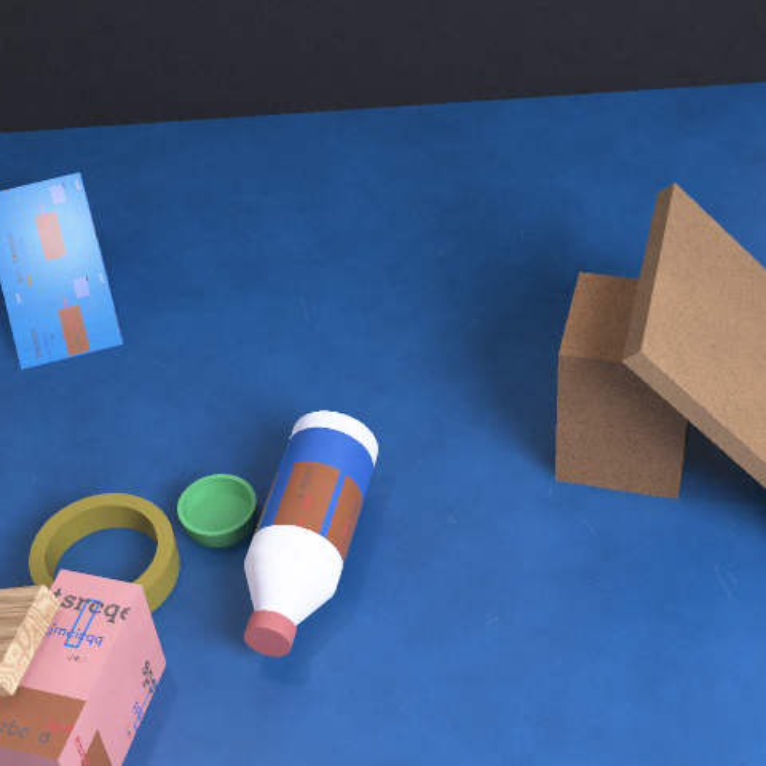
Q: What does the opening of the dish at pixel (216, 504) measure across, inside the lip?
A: 47 mm
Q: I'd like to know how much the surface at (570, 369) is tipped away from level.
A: 90 degrees
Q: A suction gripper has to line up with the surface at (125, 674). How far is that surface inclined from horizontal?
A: 90 degrees
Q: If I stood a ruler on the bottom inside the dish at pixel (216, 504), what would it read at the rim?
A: 14 mm
